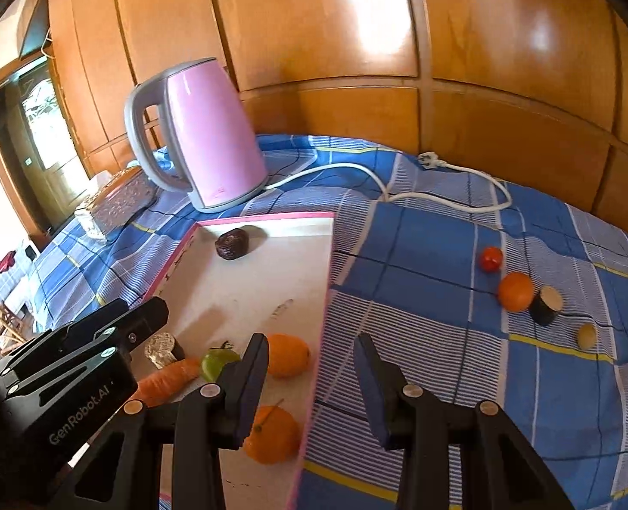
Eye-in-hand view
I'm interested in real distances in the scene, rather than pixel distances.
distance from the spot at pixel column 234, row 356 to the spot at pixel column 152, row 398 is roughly 0.081m
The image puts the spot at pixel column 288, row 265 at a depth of 0.278m.
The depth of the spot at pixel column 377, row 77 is 0.368m.
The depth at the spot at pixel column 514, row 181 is 0.364m.
